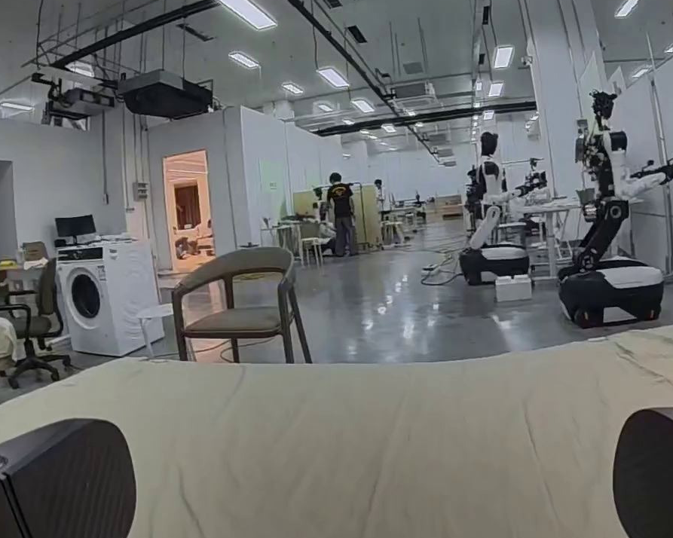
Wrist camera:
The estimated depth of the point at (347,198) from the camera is 7.75 metres.
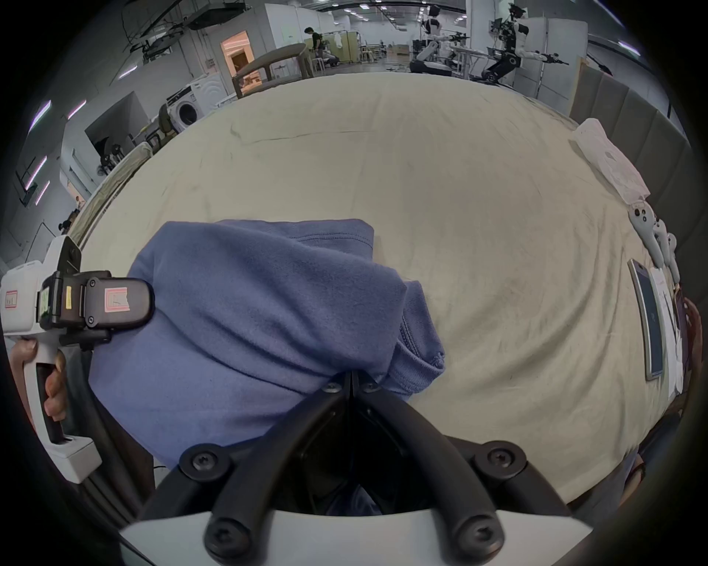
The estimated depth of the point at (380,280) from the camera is 0.10 metres.
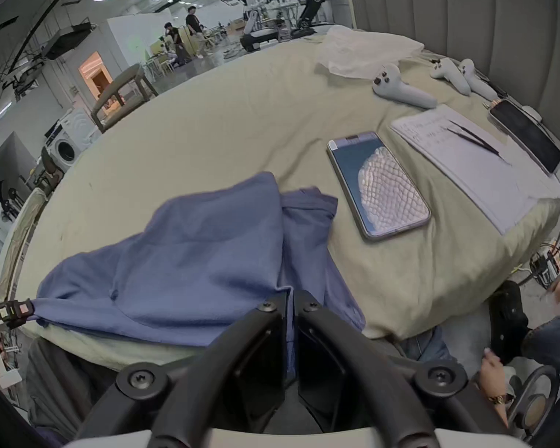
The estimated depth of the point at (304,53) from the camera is 0.55 metres.
